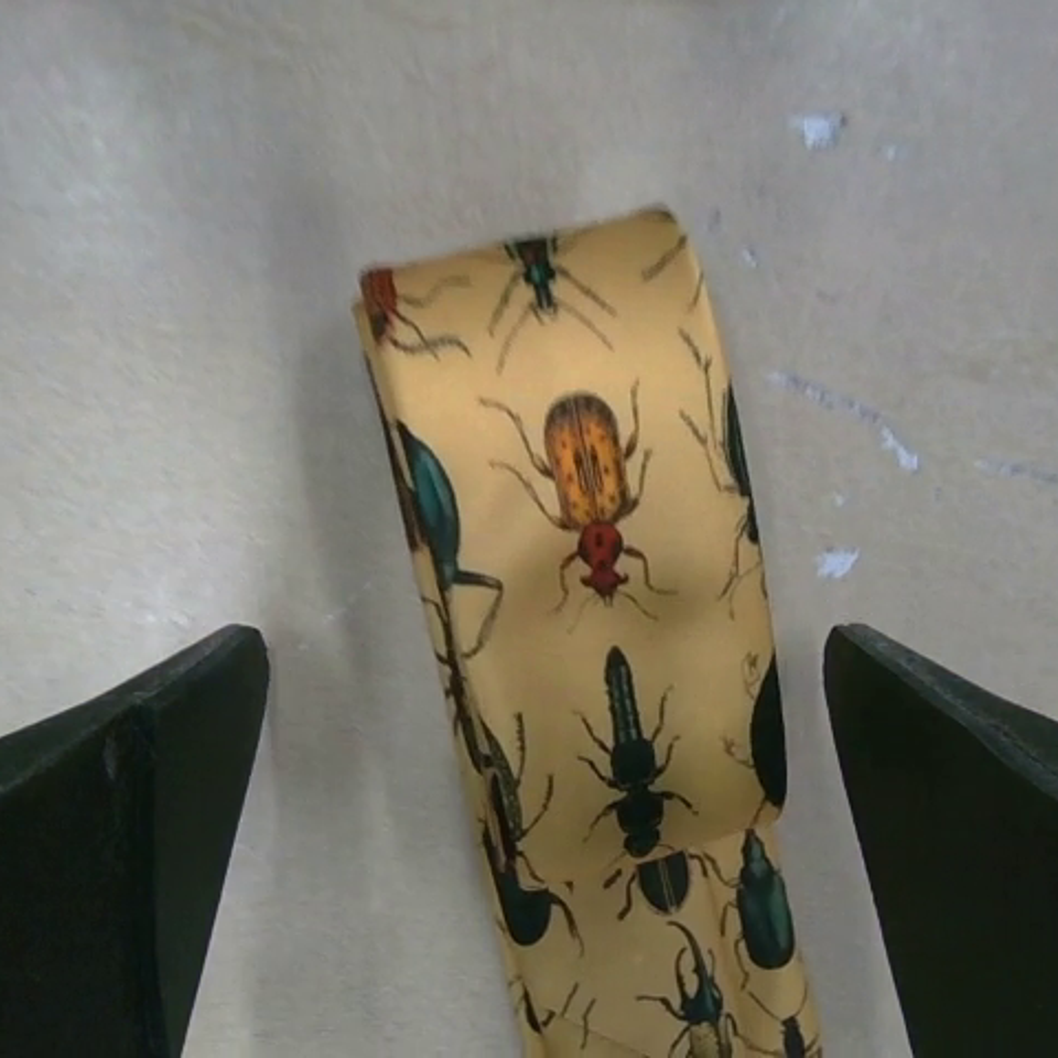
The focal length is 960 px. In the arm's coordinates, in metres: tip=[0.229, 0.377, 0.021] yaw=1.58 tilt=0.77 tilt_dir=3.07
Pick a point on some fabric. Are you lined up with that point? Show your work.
Fabric: pixel (545, 358)
Spot straight below the gripper: (543, 642)
Gap right in the image ≈ -0.002 m
Gap up in the image ≈ 0.042 m
Image right, in the arm's axes = (cos(yaw), sin(yaw)) = (cos(1.58), sin(1.58)) = (-0.009, 1.000)
Image up, in the arm's axes = (-sin(yaw), cos(yaw)) = (-1.000, -0.009)
Move = gap right × image right + gap up × image up = -0.002 × (-0.009, 1.000) + 0.042 × (-1.000, -0.009) = (-0.042, -0.002) m
New position = tip + move = (0.229, 0.377) + (-0.042, -0.002) = (0.187, 0.375) m
Length of the move = √((-0.042)² + (-0.002)²) = 0.042 m
Lined up (within 0.02 m)? 0.042 ≥ 0.02, so no
